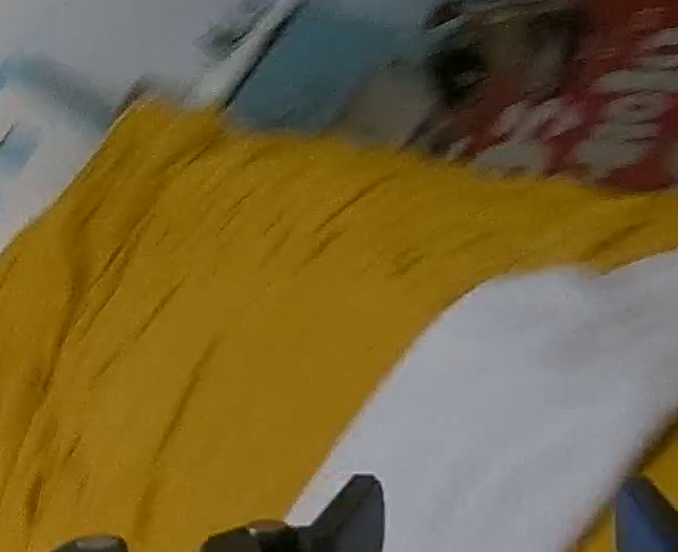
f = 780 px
Input: If you measured from the camera, would the spot at (449, 131) or the spot at (85, 493) be closer?
Output: The nearer one is the spot at (85, 493).
Input: The spot at (149, 261) is how far from the camera, in inches? Roughly is fine.
Output: Around 41 in.
Input: I need to know which is nearer the camera, the spot at (232, 239) or the spot at (543, 282).
Output: Closer: the spot at (543, 282)
Input: Which is further off, the spot at (506, 58) or the spot at (430, 293)?
Output: My answer is the spot at (506, 58).
Input: how far between the spot at (543, 282) and the spot at (232, 239)
(Unit: inches) Roughly is fine.
Output: Close to 20 in.
